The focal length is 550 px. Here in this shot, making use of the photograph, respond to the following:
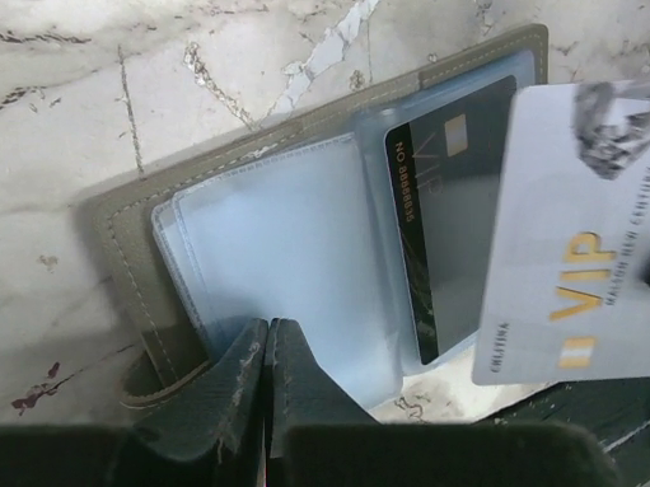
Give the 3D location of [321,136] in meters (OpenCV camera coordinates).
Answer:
(-0.001, -0.029, 0.151)

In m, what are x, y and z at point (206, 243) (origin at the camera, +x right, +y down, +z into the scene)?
(-0.030, 0.000, 0.139)

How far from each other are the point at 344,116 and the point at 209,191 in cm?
4.5

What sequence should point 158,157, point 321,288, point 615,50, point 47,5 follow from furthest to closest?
point 615,50 → point 321,288 → point 158,157 → point 47,5

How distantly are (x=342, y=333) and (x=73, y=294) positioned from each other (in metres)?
0.08

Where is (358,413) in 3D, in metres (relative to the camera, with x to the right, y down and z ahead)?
(0.005, 0.026, 0.084)

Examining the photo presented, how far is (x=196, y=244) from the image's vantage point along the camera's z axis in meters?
0.14

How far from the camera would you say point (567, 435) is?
0.114 feet

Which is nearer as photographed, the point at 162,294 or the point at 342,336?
the point at 162,294

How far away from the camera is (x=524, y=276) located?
5.40 inches

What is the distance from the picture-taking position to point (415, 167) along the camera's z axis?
0.16 meters

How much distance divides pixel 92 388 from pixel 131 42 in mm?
84

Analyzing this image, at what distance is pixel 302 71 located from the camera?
14.6 centimetres

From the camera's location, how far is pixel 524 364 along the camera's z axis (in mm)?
152

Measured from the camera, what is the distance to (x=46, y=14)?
0.11 m

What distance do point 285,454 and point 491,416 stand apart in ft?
0.82

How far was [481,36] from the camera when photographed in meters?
0.18

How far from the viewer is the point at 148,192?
130 mm

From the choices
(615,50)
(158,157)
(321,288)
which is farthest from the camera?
(615,50)

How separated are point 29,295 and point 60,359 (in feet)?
0.06

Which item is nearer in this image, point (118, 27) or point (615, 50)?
point (118, 27)

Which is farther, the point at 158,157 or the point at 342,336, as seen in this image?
the point at 342,336

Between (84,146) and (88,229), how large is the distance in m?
0.02
